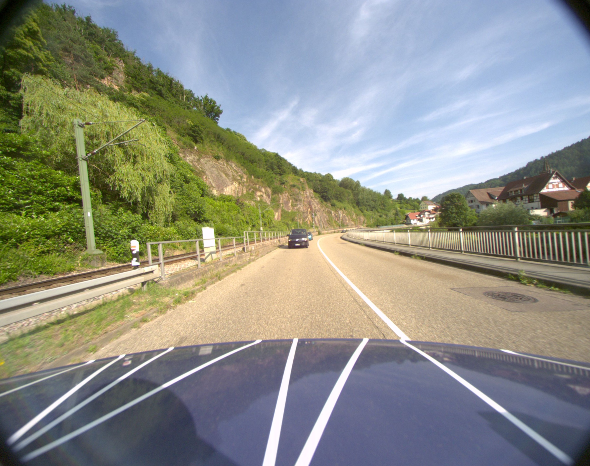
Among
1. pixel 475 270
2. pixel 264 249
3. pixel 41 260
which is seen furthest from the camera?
pixel 264 249

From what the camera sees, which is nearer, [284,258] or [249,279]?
[249,279]

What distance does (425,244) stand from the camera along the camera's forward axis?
40.5 feet

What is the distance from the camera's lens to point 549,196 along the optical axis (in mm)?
58956

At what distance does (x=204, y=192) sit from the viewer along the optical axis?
4078cm

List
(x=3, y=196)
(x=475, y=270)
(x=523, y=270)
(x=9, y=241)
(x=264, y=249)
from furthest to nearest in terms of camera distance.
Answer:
(x=264, y=249)
(x=3, y=196)
(x=9, y=241)
(x=475, y=270)
(x=523, y=270)

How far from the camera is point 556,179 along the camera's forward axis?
61.5 metres

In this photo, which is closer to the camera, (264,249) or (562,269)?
(562,269)

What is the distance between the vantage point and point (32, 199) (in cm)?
1045

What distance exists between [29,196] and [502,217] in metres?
57.8

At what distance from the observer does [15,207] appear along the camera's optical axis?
9899 mm

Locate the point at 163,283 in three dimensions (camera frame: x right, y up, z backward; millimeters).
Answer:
(-3802, -1387, -5951)

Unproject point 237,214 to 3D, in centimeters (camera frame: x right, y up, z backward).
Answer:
(-1206, 440, -4280)

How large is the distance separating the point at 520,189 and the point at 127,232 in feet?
329

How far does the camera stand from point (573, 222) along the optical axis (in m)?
41.9

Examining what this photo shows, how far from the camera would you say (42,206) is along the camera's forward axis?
10659mm

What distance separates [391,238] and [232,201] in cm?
3911

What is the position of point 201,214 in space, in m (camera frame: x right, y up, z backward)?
(-13.55, 3.05, -29.71)

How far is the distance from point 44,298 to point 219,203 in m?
36.6

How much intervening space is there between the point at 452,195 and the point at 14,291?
8789 cm

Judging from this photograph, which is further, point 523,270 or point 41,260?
point 41,260

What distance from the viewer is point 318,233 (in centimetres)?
6757

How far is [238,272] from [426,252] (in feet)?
32.5
